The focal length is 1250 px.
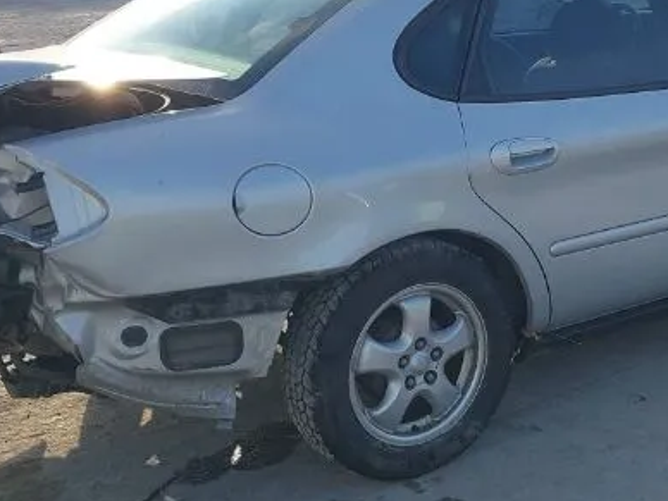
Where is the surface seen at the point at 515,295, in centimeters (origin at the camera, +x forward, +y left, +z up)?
(399, -58, -14)

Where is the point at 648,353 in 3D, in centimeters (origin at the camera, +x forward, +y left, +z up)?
(463, -118, -39)

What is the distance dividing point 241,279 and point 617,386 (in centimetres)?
161

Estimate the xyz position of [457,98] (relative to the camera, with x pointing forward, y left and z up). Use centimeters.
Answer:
(376, -37, 46)

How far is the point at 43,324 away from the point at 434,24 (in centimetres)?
144

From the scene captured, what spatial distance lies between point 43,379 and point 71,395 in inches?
43.5

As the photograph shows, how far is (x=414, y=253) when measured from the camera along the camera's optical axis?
3.66 meters

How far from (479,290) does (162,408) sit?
3.26ft

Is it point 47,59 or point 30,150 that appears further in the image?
point 47,59

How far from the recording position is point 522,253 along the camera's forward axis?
3.87m

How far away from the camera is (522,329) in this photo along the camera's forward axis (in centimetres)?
406

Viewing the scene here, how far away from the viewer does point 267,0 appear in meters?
4.05

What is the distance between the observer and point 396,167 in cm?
359

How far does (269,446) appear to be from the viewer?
414 cm

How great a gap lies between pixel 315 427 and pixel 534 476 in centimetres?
70

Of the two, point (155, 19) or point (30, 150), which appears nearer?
point (30, 150)

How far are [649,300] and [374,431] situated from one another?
116 centimetres

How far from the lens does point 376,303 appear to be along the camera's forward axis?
11.9 ft

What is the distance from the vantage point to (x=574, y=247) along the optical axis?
396 centimetres

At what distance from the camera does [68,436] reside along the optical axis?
4333 millimetres
